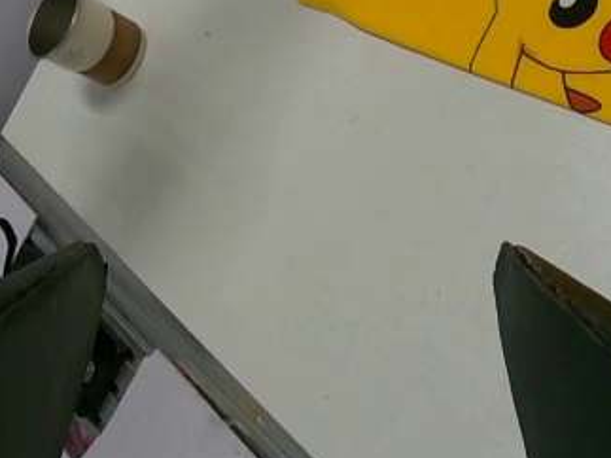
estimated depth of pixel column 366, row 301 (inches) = 19
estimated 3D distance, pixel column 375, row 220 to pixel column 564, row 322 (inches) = 15
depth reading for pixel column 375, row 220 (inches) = 20
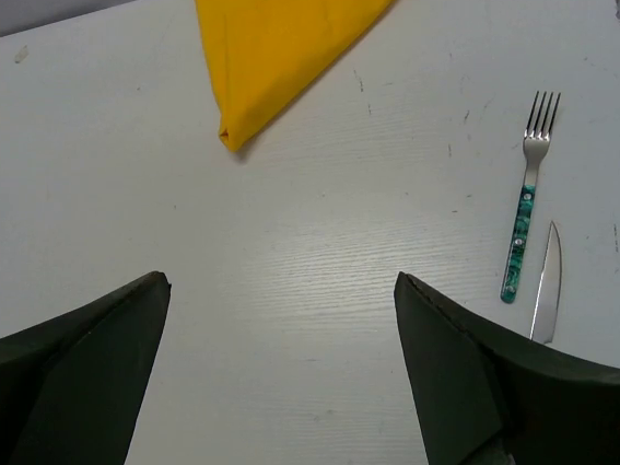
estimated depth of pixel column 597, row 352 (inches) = 15
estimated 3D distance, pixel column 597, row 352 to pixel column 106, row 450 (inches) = 16
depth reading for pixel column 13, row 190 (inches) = 24
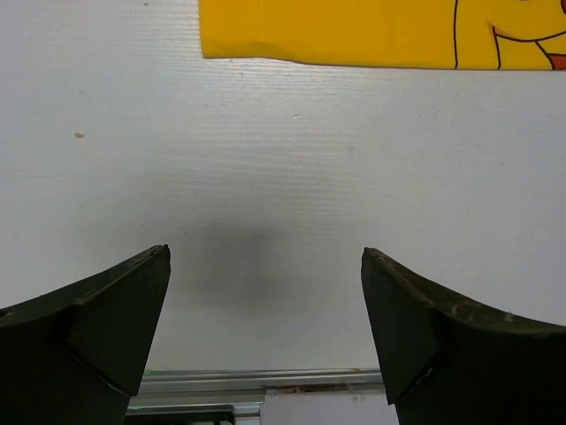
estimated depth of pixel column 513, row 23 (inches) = 10
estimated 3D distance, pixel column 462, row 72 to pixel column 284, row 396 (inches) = 12
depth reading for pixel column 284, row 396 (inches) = 13
